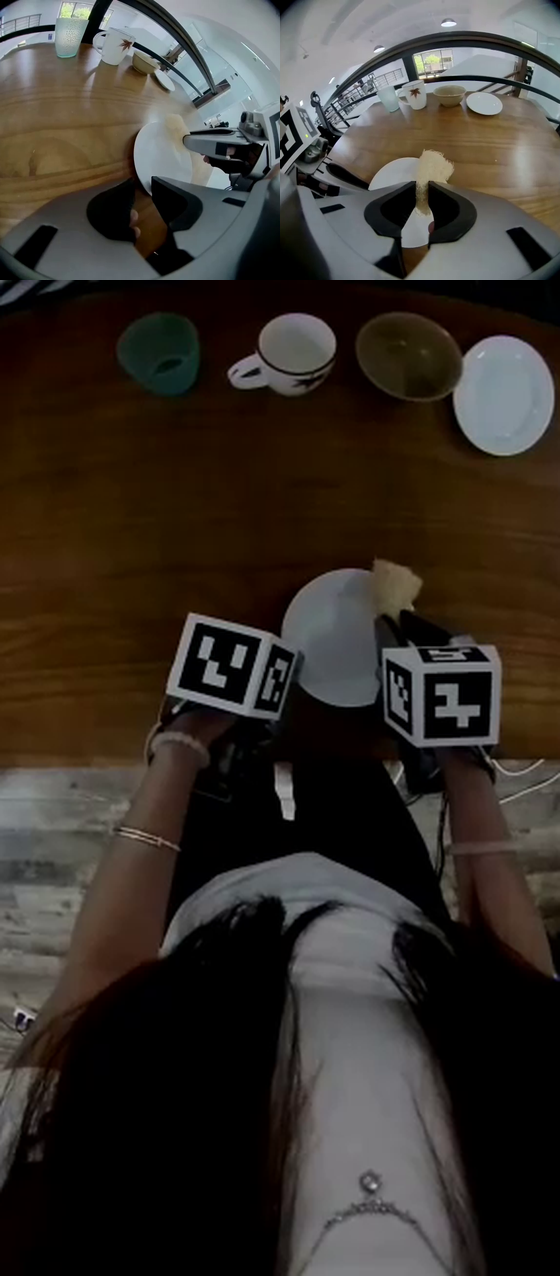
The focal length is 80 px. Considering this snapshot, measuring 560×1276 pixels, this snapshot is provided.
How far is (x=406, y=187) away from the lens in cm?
8.8

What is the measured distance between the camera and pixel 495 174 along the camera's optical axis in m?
0.107

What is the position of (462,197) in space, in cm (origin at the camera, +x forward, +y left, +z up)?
(5.9, -3.7, -5.1)

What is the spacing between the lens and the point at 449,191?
0.073m

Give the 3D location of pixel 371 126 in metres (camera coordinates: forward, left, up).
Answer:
(0.322, 0.206, 0.058)

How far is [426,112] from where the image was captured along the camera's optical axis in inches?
10.85

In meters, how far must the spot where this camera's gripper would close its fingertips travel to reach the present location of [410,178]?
0.044

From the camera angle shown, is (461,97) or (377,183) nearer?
(377,183)

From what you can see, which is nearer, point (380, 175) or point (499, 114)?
point (380, 175)

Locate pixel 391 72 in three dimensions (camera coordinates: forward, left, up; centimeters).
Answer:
(350.8, 152.7, 348.4)

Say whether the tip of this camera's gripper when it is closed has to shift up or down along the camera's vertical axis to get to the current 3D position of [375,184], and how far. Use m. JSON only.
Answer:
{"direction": "down", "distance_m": 0.034}

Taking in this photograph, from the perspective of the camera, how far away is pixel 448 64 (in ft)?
9.286

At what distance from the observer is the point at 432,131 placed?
21.0cm

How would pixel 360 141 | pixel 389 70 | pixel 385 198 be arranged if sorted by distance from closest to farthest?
pixel 385 198 → pixel 360 141 → pixel 389 70

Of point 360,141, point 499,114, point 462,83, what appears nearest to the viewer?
point 499,114

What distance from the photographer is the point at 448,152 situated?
16.1 centimetres

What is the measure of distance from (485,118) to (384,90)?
1.200ft

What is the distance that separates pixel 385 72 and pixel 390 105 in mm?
4693

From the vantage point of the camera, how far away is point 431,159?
12.3 centimetres

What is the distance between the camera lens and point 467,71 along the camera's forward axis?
1100 millimetres

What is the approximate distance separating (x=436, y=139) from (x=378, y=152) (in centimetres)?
15.8

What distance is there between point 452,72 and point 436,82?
1.289 m

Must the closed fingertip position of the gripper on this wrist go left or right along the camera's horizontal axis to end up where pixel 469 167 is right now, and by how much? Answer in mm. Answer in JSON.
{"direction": "right", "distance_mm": 89}

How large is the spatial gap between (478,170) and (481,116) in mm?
166

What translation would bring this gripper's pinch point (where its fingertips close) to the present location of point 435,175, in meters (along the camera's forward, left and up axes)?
(0.006, -0.022, 0.002)

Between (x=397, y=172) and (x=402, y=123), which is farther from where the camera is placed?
(x=402, y=123)

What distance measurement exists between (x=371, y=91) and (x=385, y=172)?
14.839ft
